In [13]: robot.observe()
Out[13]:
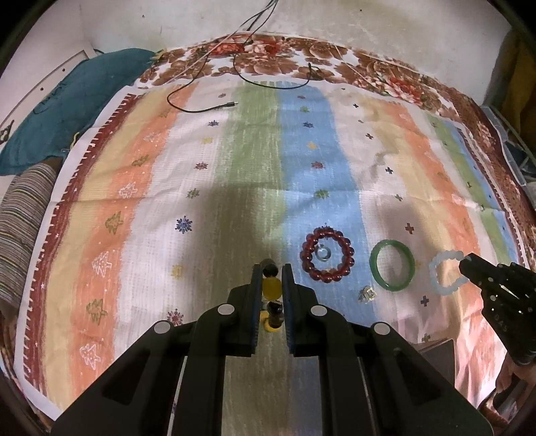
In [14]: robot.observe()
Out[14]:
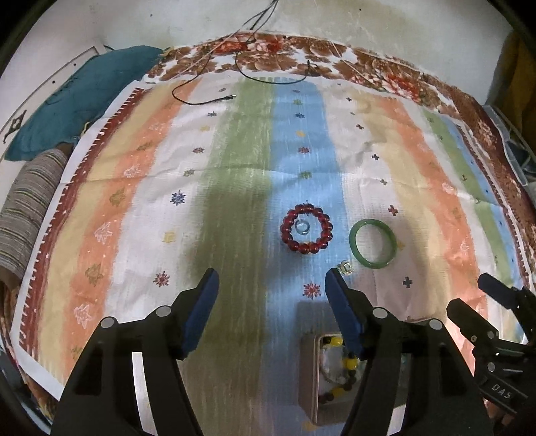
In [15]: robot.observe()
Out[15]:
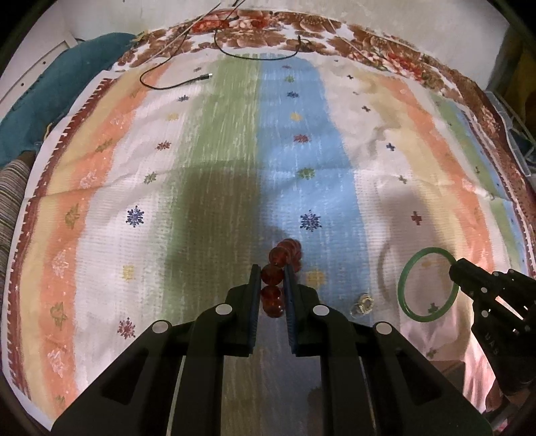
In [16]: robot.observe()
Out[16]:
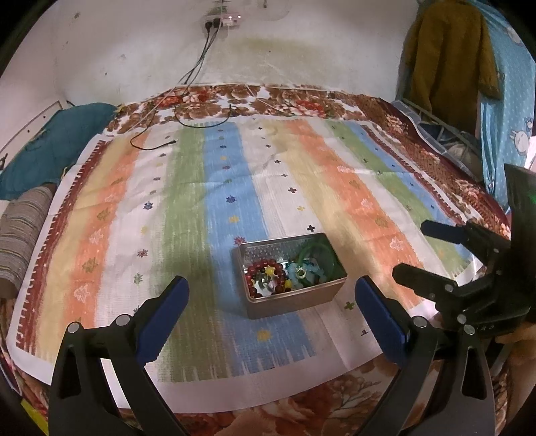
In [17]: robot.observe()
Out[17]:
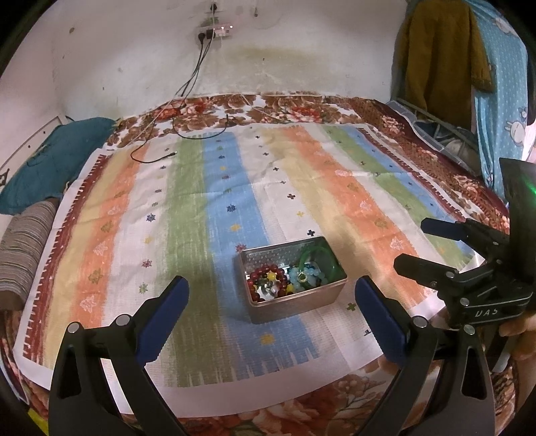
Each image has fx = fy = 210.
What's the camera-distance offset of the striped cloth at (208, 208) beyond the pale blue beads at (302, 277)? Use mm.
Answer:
110
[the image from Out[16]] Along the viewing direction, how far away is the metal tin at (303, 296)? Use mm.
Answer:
258
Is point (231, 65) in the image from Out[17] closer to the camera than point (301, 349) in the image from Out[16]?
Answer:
no
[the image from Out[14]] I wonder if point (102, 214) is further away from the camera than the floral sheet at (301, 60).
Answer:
no
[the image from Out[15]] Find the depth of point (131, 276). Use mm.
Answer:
165
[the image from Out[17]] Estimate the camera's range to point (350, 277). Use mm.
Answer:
342
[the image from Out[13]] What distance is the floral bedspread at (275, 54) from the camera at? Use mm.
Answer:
562
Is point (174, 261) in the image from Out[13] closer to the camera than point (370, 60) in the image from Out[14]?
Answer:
yes
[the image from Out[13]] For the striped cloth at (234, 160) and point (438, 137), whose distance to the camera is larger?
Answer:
point (438, 137)
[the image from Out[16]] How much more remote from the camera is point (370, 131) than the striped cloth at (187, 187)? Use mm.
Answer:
400
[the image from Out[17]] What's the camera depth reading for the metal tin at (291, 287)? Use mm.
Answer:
319
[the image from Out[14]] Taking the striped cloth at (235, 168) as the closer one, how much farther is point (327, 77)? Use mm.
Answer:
202
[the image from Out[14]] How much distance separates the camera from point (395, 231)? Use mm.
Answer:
273
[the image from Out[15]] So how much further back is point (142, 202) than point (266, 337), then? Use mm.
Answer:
39
